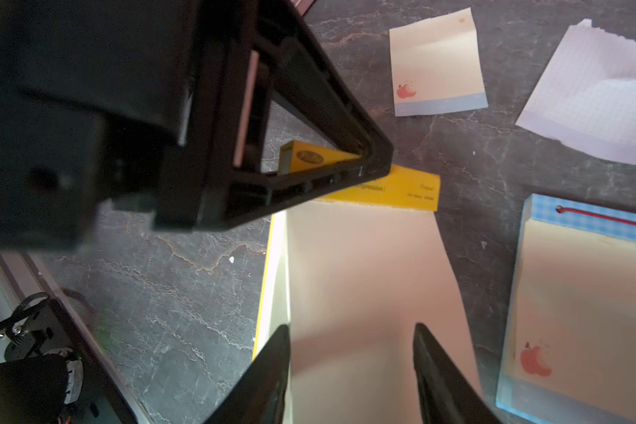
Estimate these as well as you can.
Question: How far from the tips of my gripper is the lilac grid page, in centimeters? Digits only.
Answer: 28.4

